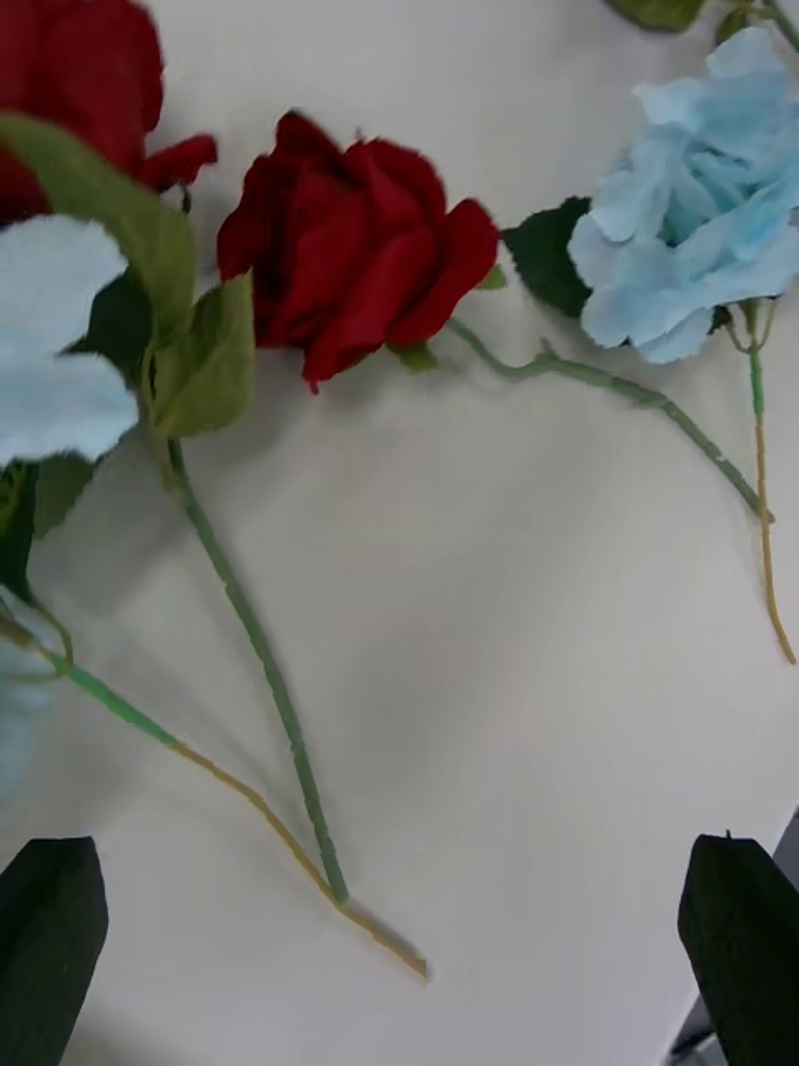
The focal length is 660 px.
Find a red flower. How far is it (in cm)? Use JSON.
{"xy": [357, 242], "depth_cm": 18.9}
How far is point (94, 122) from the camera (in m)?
0.169
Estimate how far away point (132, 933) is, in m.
0.227
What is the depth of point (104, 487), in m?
0.222
